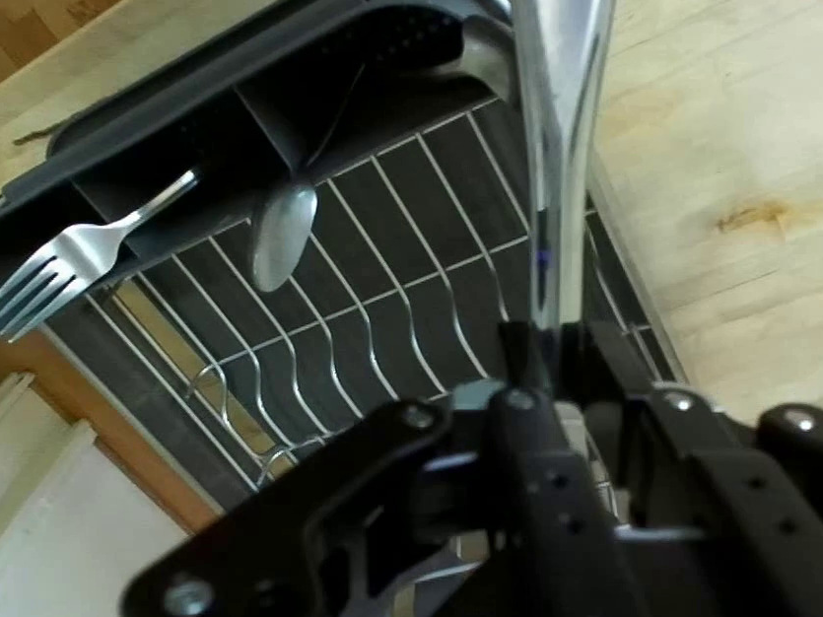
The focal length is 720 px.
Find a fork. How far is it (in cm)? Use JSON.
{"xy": [72, 257], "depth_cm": 33.6}
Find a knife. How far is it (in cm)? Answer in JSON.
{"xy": [564, 44], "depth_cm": 14.8}
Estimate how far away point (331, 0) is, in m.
0.293
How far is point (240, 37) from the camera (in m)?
0.375
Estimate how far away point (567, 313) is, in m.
0.160
